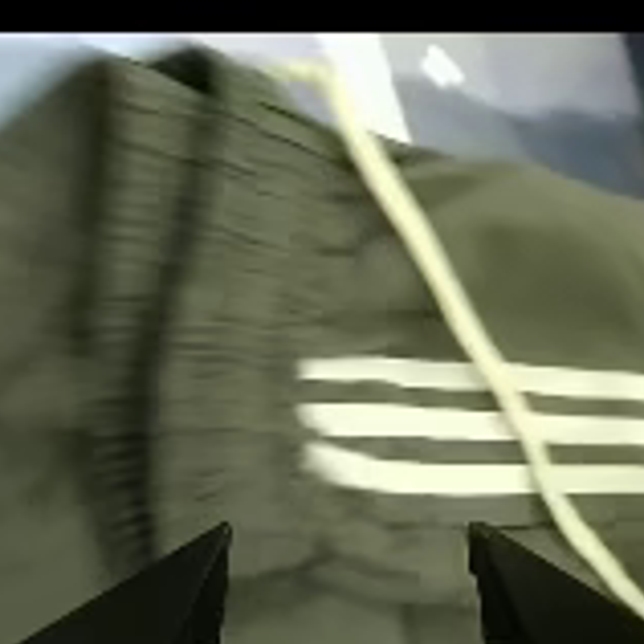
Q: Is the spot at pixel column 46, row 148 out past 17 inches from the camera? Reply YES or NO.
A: NO.
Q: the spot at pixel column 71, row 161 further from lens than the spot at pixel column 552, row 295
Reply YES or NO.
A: NO.
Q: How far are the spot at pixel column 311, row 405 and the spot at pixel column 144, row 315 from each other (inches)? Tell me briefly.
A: About 2.4 inches, straight-line.
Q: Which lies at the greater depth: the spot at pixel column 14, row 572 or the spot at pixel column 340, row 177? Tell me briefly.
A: The spot at pixel column 340, row 177 is the more distant one.
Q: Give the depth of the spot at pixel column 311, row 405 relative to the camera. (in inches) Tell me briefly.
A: Looks like 11.9 inches.
